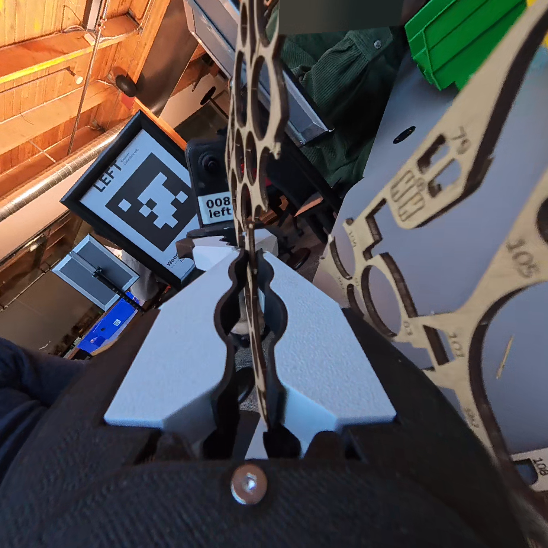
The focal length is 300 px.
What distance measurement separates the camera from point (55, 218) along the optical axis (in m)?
4.738

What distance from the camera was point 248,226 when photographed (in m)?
0.135

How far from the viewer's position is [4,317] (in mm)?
4585

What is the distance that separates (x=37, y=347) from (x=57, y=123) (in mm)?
3583

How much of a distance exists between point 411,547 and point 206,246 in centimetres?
17.8

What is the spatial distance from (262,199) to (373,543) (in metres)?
0.097

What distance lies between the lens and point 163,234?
2.151 feet

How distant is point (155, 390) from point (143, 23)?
6301mm

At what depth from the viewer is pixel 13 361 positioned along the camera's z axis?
1.119ft

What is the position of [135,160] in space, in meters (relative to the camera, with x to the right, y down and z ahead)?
(-0.290, -0.236, 0.606)

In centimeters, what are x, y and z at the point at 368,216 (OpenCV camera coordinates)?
(3.0, -1.9, 10.1)

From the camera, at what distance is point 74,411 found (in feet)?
0.205

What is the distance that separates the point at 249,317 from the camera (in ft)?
0.493

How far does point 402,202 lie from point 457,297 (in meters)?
0.146

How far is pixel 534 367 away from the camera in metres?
0.141

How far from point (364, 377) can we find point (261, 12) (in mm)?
122

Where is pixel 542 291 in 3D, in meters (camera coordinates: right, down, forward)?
(0.135, 0.009, 0.161)

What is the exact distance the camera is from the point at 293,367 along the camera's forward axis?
0.249 ft
